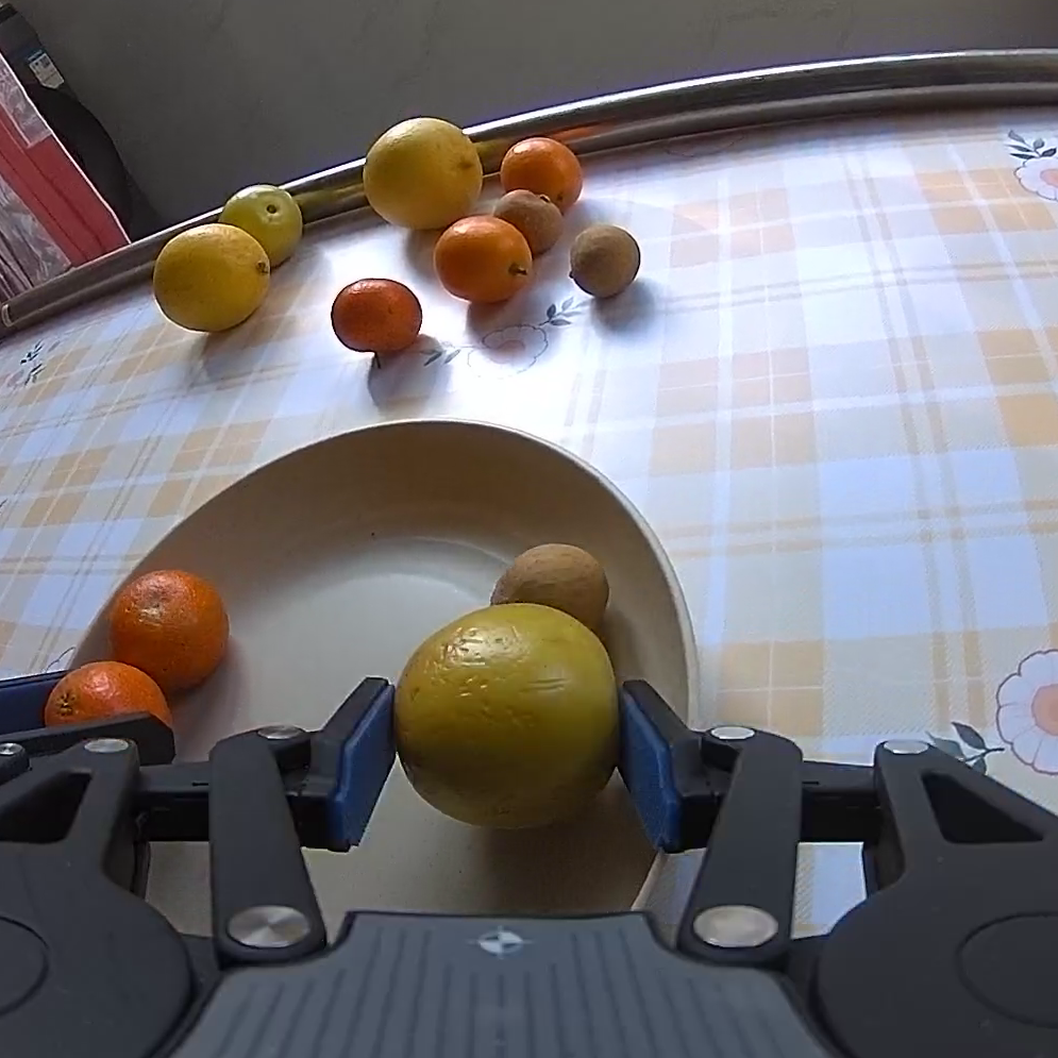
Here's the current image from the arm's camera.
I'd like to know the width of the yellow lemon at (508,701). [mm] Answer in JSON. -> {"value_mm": 37}
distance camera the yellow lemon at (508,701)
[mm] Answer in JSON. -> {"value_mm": 123}
